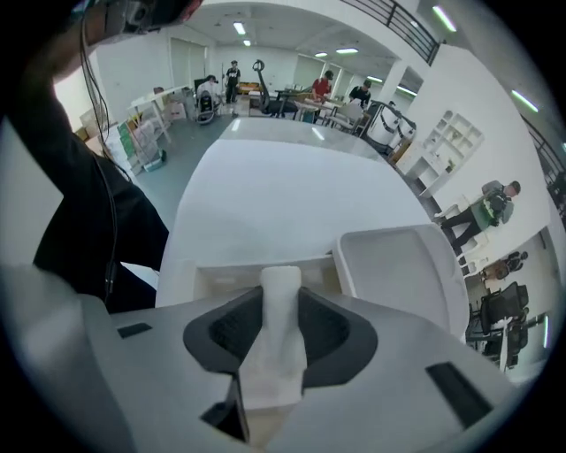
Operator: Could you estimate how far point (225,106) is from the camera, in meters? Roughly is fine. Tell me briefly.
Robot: Approximately 2.2 m.
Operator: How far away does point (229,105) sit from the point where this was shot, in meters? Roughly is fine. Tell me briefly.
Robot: Looks like 2.2 m.
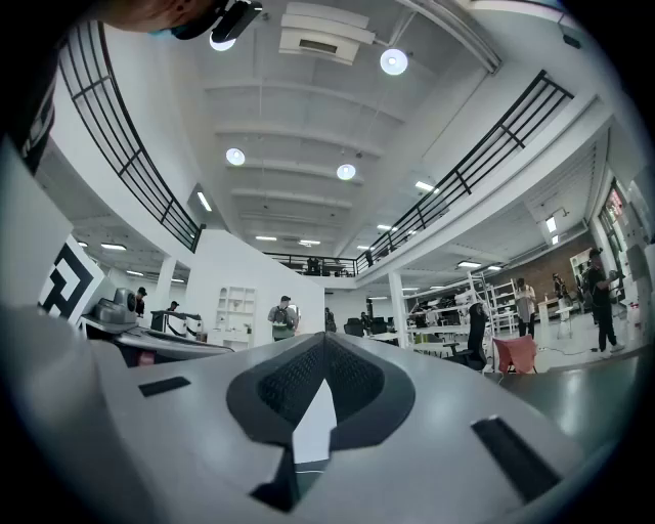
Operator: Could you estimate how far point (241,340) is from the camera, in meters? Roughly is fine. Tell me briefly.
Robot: Approximately 3.2 m.
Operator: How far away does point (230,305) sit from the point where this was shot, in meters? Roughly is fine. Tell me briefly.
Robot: Looks like 3.6 m.
